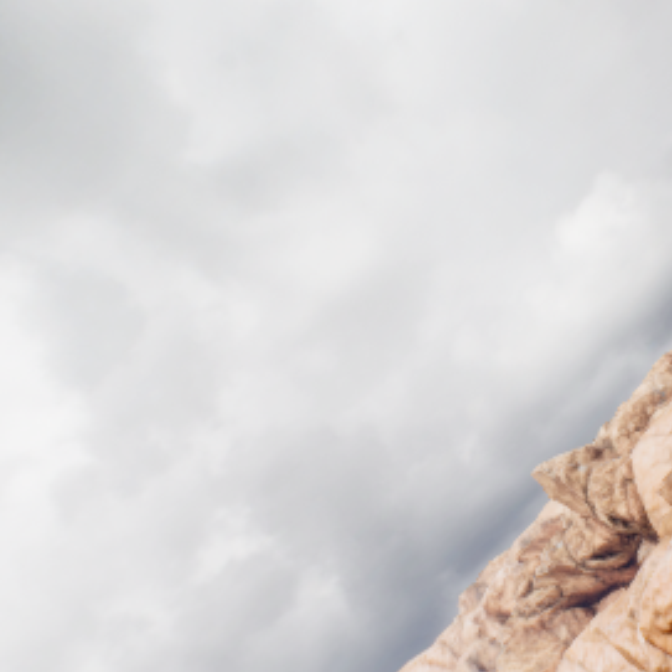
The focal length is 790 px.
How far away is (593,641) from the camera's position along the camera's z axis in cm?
6354

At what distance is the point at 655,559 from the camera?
5520cm

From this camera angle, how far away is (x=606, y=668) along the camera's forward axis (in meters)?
61.7

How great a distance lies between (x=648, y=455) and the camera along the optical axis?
6727cm
